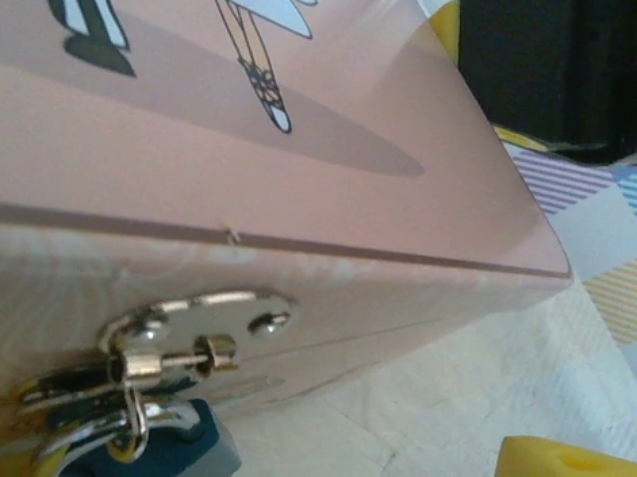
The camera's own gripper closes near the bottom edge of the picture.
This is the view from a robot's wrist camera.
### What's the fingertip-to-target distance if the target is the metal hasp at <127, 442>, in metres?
0.034

